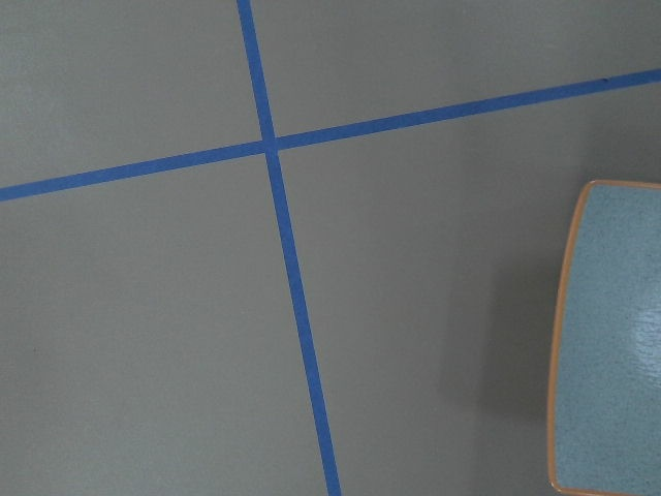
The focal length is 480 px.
Q1. What's the distance from my viewpoint to the surface at x=22, y=58, in cm? Return JSON.
A1. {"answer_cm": 36.9}

Q2. Now find how far the surface at x=21, y=235 is from the surface at x=476, y=208. Answer in cm. Return JSON.
A2. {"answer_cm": 35.4}

Q3. I want to know how far the surface at x=618, y=348 is from the camera. Answer in cm. Return JSON.
A3. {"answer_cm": 32.6}

Q4. Is the surface at x=21, y=235 less than 70 centimeters out from the lens? Return JSON.
A4. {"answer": true}

Q5. Range to the surface at x=585, y=79, in cm? Return JSON.
A5. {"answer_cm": 37.5}

